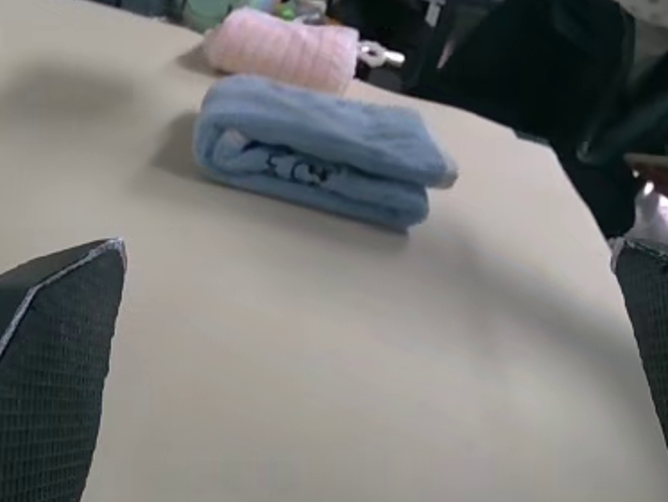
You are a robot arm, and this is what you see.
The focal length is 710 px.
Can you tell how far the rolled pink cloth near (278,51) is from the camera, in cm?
approximately 60.7 cm
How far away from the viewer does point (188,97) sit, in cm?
approximately 53.3 cm
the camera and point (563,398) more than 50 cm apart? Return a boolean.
false
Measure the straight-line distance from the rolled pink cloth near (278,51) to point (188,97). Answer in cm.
approximately 11.3 cm
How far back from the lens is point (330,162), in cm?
approximately 41.4 cm
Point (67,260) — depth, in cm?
approximately 8.4 cm
